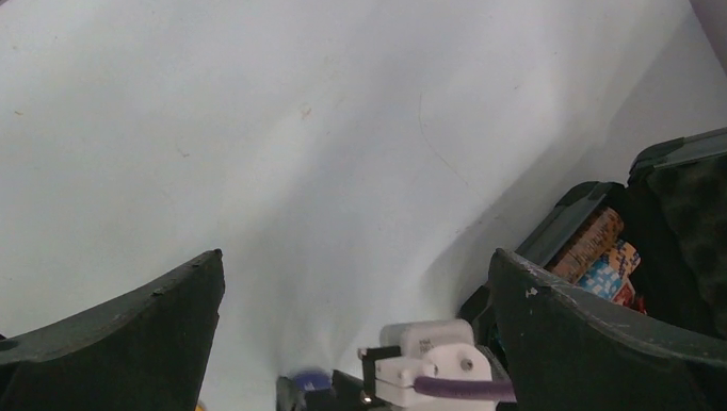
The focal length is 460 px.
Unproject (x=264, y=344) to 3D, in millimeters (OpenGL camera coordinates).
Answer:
(-73, -103, -340)

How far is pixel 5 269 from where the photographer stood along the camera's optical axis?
0.270 metres

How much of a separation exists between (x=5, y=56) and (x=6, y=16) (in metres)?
0.024

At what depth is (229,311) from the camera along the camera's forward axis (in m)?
0.328

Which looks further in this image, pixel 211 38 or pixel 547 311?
pixel 211 38

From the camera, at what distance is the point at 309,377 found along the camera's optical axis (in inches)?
14.02

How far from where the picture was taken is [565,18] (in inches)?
18.28

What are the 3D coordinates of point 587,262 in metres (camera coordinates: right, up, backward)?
(0.210, -0.053, -0.428)

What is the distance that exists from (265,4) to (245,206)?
14.8cm

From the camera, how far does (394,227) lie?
1.263 ft

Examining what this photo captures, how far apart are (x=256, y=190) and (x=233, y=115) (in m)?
0.055

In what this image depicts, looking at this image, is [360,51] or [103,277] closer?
[103,277]

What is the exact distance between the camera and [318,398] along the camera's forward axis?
0.779 ft

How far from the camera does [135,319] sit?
91 mm

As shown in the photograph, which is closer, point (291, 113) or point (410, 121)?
point (291, 113)

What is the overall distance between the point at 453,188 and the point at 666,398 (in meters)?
0.351

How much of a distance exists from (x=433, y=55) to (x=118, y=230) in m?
0.283

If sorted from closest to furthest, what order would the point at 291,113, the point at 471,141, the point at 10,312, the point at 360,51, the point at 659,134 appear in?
1. the point at 10,312
2. the point at 291,113
3. the point at 360,51
4. the point at 471,141
5. the point at 659,134

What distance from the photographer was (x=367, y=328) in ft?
1.236

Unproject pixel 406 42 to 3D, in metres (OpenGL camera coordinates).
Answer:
(0.036, 0.137, -0.385)

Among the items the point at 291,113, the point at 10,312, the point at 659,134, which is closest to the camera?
the point at 10,312

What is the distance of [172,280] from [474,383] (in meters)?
0.143

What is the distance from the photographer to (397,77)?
1.252 feet
